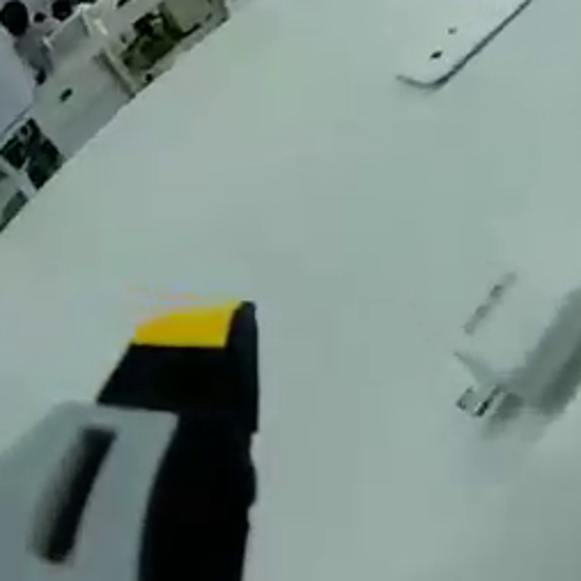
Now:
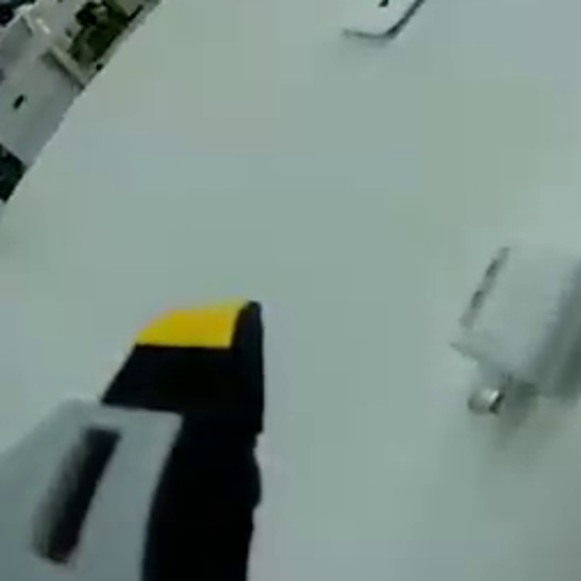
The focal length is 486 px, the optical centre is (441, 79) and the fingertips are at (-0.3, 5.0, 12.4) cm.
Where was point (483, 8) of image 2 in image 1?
[522, 68]
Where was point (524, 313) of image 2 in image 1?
[519, 332]
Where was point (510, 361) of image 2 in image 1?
[504, 373]
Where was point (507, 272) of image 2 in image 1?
[509, 293]
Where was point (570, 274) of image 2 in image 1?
[560, 302]
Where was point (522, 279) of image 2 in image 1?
[520, 301]
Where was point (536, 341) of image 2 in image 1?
[524, 358]
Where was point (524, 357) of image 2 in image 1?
[514, 371]
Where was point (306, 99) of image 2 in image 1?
[352, 131]
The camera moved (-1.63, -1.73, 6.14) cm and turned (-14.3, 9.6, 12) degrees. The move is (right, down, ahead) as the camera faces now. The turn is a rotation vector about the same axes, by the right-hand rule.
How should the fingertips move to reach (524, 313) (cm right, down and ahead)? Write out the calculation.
Match in image 1: (519, 332)
Lens distortion: too large to triangulate
Depth ≈ 14.0 cm
Right of the camera ≈ 2.7 cm
Down from the camera ≈ 7.4 cm
From the fingertips = (right, down, depth) - fingertips = (2.7, 7.4, 14.0) - (-0.3, 5.0, 12.4) = (3.0, 2.4, 1.6) cm
If I closed now, would that point be between the fingertips? no
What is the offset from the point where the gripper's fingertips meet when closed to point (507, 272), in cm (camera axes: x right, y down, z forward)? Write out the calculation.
Match in image 1: (509, 293)
Lens distortion: too large to triangulate
Depth ≈ 15.3 cm
Right of the camera ≈ 2.2 cm
Down from the camera ≈ 6.5 cm
From the fingertips = (right, down, depth) - fingertips = (2.2, 6.5, 15.3) - (-0.3, 5.0, 12.4) = (2.5, 1.5, 2.9) cm
If I closed now, would that point be between the fingertips? no
